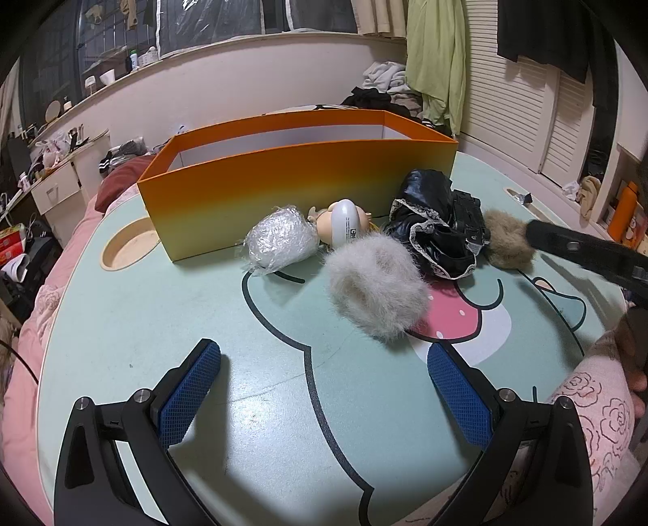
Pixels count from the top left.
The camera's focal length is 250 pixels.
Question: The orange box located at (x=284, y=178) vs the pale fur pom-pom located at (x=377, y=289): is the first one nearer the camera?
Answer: No.

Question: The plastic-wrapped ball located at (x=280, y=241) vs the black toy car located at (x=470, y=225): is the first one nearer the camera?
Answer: Yes.

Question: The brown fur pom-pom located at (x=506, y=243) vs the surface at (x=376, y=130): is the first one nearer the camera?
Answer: Yes.

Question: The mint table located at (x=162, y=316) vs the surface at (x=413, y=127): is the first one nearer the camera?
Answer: Yes.

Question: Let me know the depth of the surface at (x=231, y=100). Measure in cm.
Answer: 105.4 cm.

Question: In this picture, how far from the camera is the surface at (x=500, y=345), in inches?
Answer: 4.4 in.

